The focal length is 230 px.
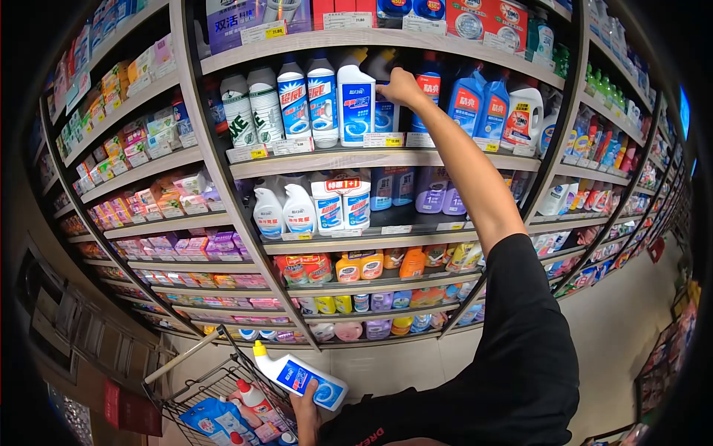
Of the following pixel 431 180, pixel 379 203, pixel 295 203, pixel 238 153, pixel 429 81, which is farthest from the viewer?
pixel 379 203

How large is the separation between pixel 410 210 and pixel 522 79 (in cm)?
58.2

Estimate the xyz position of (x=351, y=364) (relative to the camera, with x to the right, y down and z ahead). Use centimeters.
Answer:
(-5.2, 96.0, 140.7)

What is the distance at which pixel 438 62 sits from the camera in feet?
1.820

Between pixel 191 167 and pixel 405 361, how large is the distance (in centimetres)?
163.9

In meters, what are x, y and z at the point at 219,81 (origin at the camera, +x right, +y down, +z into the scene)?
(-0.326, -0.341, 0.378)

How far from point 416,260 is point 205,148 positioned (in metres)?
0.787

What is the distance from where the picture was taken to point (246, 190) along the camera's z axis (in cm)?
62.3

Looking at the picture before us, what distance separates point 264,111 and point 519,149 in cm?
68.1

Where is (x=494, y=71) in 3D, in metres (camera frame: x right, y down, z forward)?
(0.326, -0.376, 0.383)

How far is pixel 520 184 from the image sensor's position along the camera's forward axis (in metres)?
0.756

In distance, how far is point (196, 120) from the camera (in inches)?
12.94

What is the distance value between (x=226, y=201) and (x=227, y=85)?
28.1cm

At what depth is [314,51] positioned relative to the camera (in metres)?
0.369

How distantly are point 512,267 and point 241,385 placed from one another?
2.958 ft

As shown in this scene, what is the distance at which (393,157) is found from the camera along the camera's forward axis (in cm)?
49.4

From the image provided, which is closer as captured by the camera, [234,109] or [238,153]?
[234,109]

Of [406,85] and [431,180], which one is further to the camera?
[431,180]

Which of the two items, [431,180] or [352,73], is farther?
[431,180]

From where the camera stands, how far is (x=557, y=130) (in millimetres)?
404

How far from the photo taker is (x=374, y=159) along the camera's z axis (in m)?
0.500

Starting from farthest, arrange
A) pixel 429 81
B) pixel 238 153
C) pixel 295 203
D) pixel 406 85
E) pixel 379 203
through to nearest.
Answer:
pixel 379 203, pixel 295 203, pixel 238 153, pixel 429 81, pixel 406 85

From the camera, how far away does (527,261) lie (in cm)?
21.6
